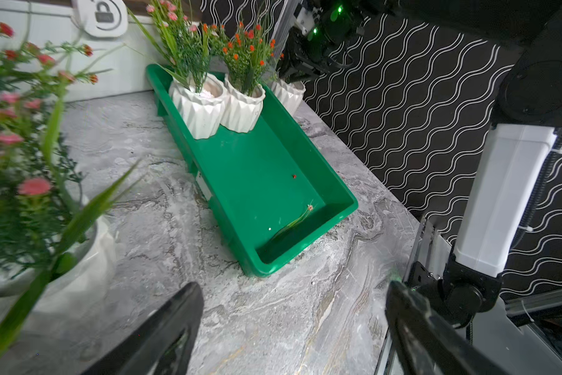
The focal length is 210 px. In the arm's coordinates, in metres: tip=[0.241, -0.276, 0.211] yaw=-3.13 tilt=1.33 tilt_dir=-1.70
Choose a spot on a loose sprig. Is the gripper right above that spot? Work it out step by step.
Loose sprig: at (292, 224)
Spot straight below the gripper: (202, 365)
Offset right in the image ~ 0.093 m
Offset up in the image ~ 0.184 m
Image right, in the arm's axes = (cos(yaw), sin(yaw)) = (cos(-3.13), sin(-3.13)) = (-1.000, -0.012)
Image up, in the arm's axes = (-sin(yaw), cos(yaw)) = (0.012, -1.000)
Move = offset right * image right + offset up * image up = 0.093 * (-1.000, -0.012) + 0.184 * (0.012, -1.000) = (-0.091, -0.185) m
New position = tip + move = (0.241, -0.276) + (-0.091, -0.185) = (0.150, -0.461) m
Length of the move = sqrt((-0.091)**2 + (-0.185)**2) = 0.206 m
Lined up (within 0.02 m)? 0.206 >= 0.02, so no
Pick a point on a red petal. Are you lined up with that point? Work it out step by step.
Red petal: at (294, 176)
Spot straight below the gripper: (202, 365)
Offset right in the image ~ 0.093 m
Offset up in the image ~ 0.294 m
Image right, in the arm's axes = (cos(yaw), sin(yaw)) = (cos(-3.13), sin(-3.13)) = (-1.000, -0.012)
Image up, in the arm's axes = (-sin(yaw), cos(yaw)) = (0.012, -1.000)
Move = offset right * image right + offset up * image up = 0.093 * (-1.000, -0.012) + 0.294 * (0.012, -1.000) = (-0.089, -0.295) m
New position = tip + move = (0.241, -0.276) + (-0.089, -0.295) = (0.152, -0.571) m
Length of the move = sqrt((-0.089)**2 + (-0.295)**2) = 0.308 m
Lined up (within 0.02 m)? 0.308 >= 0.02, so no
